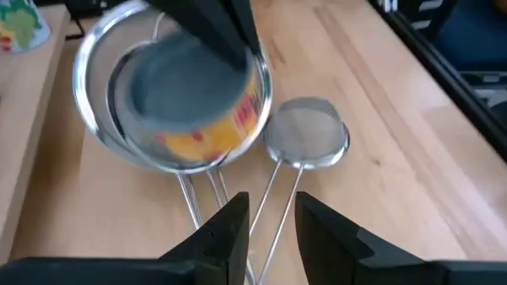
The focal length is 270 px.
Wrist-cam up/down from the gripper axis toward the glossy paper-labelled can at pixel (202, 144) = Up.
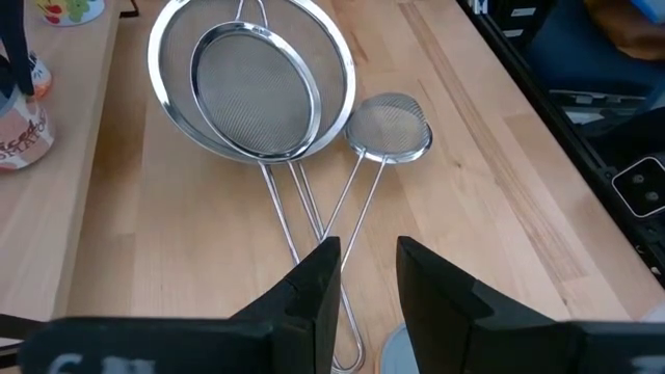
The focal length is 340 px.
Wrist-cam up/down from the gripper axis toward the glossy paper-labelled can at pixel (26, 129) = Up.
